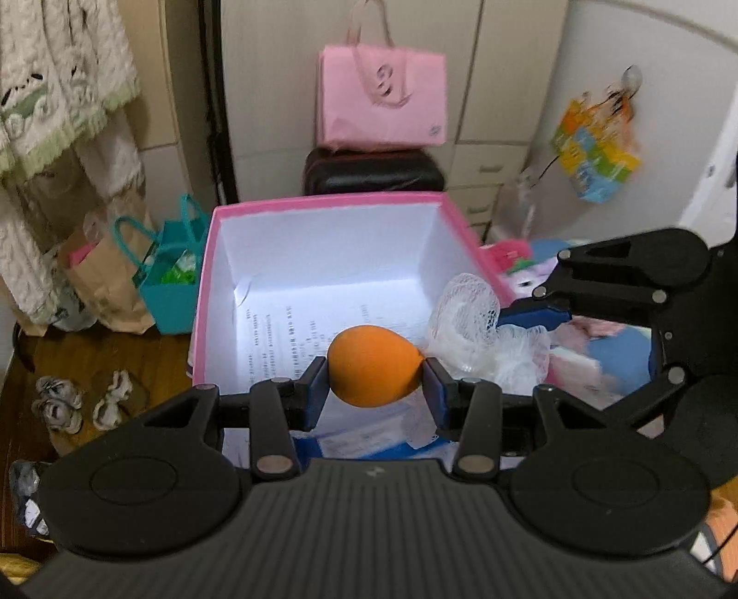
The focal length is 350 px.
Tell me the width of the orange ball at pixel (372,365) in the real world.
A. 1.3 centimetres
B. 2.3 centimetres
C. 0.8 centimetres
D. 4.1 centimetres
D
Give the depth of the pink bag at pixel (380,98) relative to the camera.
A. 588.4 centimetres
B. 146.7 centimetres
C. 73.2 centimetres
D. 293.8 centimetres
C
